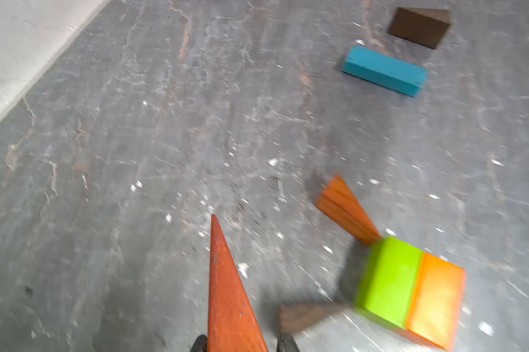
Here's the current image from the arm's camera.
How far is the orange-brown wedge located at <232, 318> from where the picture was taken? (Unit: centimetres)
8.1 centimetres
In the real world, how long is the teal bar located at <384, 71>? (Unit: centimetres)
8.9 centimetres
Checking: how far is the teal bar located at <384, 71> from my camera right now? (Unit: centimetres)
28.6 centimetres
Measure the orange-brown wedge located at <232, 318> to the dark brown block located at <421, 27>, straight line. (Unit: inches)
15.7 inches
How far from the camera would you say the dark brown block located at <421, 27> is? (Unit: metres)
0.305 metres
